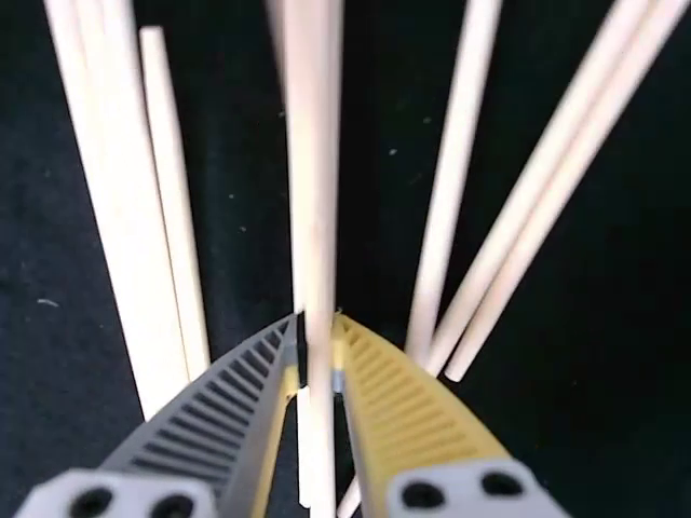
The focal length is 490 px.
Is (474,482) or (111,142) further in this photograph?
(111,142)

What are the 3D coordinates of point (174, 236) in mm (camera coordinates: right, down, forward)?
(-37, -4, 113)

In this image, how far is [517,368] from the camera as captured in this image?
12.2 centimetres

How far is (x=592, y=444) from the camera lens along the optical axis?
130 millimetres

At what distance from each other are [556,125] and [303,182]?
0.174 feet

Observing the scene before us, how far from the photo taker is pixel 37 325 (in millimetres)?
125

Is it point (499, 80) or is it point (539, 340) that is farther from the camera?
point (539, 340)

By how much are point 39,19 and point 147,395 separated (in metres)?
0.09

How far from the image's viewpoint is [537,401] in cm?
12.6

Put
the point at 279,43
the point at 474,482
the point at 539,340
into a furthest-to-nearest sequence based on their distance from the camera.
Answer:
the point at 539,340 > the point at 279,43 > the point at 474,482

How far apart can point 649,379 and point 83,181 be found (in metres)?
0.14

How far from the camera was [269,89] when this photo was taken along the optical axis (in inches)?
3.99

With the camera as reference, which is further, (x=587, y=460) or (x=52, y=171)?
(x=587, y=460)

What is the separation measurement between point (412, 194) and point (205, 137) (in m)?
0.05

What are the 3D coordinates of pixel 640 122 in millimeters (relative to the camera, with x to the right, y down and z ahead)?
(63, -27, 100)

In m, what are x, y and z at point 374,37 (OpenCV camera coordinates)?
(0.008, -0.042, 0.097)

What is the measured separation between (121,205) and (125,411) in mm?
59

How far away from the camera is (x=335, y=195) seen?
0.358 feet

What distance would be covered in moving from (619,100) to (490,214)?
0.03m

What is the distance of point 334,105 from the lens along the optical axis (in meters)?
0.10

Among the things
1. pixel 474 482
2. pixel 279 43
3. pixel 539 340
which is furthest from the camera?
pixel 539 340

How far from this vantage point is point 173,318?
121 millimetres

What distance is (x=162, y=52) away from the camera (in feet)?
0.33
